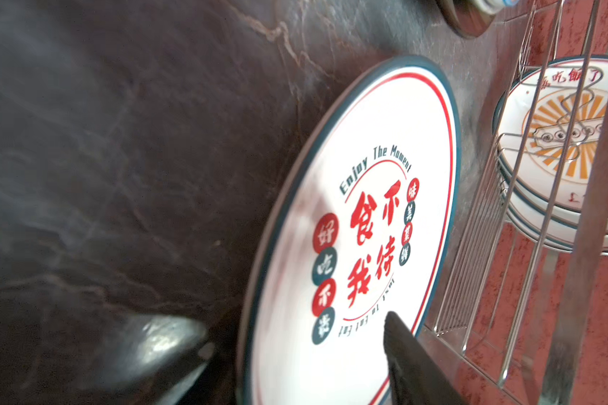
With 0.7 inches more along my pointing direction, would I still be short of the dish rack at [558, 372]?
[A] No [B] Yes
[B] Yes
How should I move — left/right, up/down — so the gripper aims at the dish rack?
[A] 6 inches right; 4 inches down [B] 6 inches right; 4 inches up [C] 6 inches left; 4 inches down [D] 6 inches left; 4 inches up
[A] 6 inches right; 4 inches down
Does aligning the hand with the plate at [350, 253] involve moving right?
[A] No [B] Yes
[B] Yes
Would the gripper still be short of the plate at [350, 253] after advancing 0.94 inches in the direction it points?
[A] No [B] Yes
[B] Yes
